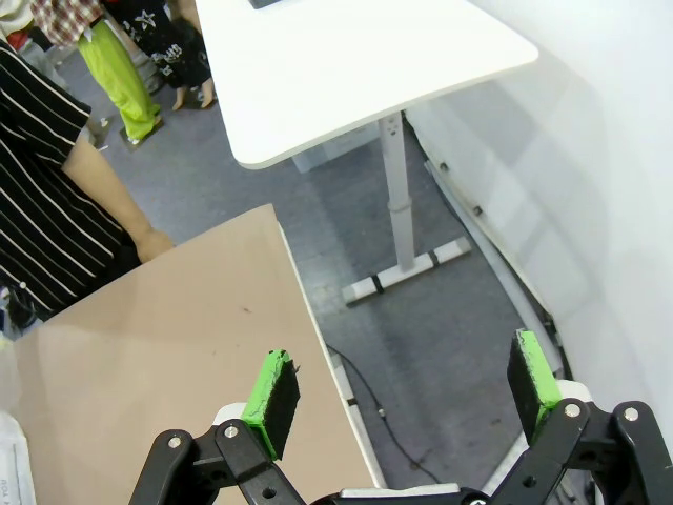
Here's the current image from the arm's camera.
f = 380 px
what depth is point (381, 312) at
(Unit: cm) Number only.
122.4

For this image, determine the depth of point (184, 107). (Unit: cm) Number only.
207.1

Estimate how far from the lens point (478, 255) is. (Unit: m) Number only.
1.248

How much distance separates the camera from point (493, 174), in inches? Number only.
38.2

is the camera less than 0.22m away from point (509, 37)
No

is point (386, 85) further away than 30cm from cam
Yes

